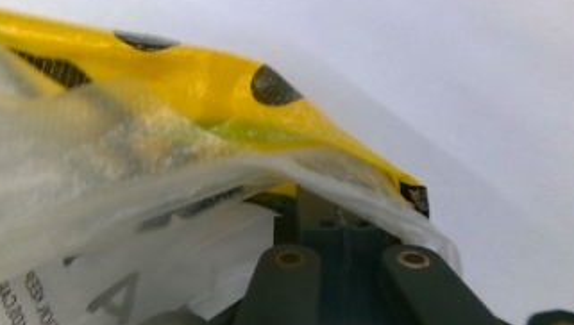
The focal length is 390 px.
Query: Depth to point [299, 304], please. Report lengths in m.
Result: Point [299, 304] sits about 0.059 m away.
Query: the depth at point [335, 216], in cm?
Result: Point [335, 216] sits about 8.7 cm away.
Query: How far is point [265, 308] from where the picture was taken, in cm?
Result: About 5.8 cm from the camera.
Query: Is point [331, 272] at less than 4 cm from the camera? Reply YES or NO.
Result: NO
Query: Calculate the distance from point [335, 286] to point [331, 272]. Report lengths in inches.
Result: The distance is about 0.1 in.
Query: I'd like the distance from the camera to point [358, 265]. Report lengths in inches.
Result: Estimated at 3.1 in.
